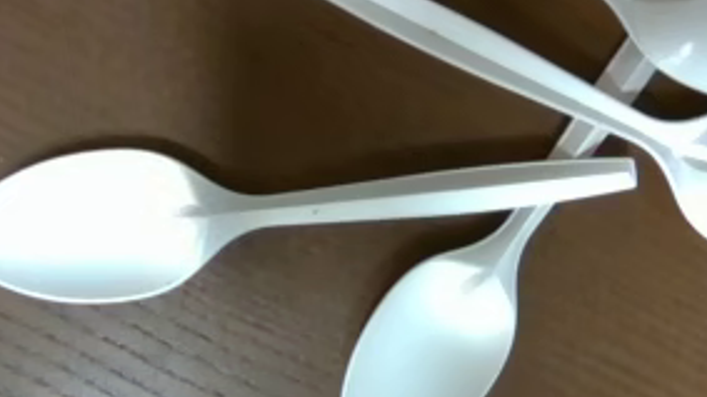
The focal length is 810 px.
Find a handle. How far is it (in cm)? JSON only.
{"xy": [493, 188], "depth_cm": 20.8}
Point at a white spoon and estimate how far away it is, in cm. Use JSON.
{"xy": [93, 228], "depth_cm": 19.8}
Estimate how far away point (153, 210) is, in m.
0.200
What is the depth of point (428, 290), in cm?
21.1
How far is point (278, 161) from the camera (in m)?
0.212
